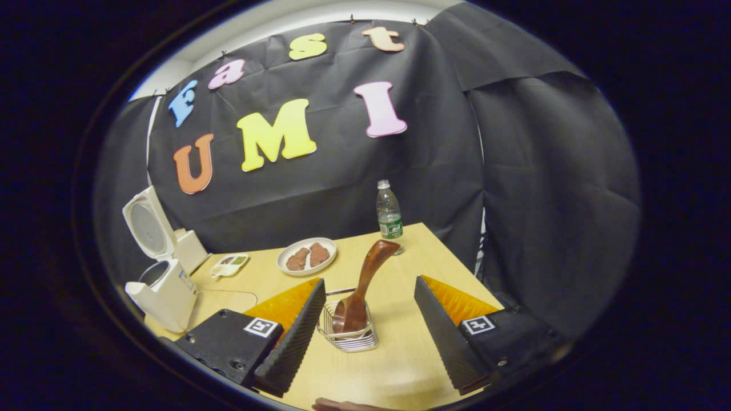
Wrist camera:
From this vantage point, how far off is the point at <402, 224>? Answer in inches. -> 31.7 in
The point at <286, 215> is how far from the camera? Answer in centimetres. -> 72.2 cm
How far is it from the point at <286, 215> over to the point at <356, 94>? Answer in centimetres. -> 65.9 cm
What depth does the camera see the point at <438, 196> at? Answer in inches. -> 31.1 in
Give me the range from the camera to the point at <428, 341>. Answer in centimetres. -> 20.1 cm
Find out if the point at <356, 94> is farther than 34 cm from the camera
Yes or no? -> yes
